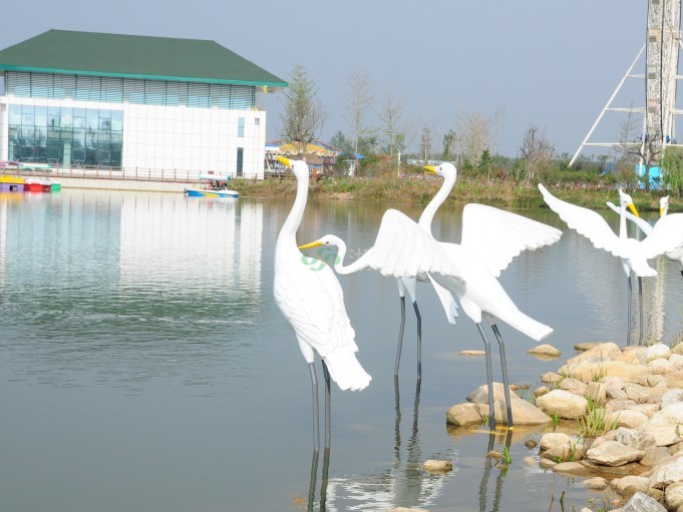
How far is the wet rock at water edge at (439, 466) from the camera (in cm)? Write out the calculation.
Edge pixels: (422, 466), (453, 466)
Actual span ≈ 22.5 cm
Apparent span = 453 - 422 = 31 px
Focal length ≈ 1010 px
Distance = focal length · actual span / apparent span = 1010 · 22.5 / 31 = 733.1 cm
